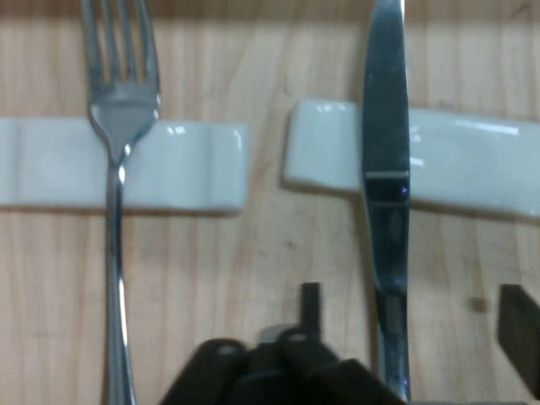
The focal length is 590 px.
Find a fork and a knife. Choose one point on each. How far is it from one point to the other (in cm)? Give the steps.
Fork: at (118, 117), depth: about 23.1 cm
Knife: at (386, 155), depth: about 22.3 cm
Gap across the image: about 10.5 cm
Depth gap = 23.1 - 22.3 = 0.8 cm
Total distance = sqrt(gap across the image^2 + depth gap^2) = sqrt(10.5^2 + 0.8^2) = 10.5 cm
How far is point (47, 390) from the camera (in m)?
0.24
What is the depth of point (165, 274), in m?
0.23
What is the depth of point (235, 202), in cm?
23.1
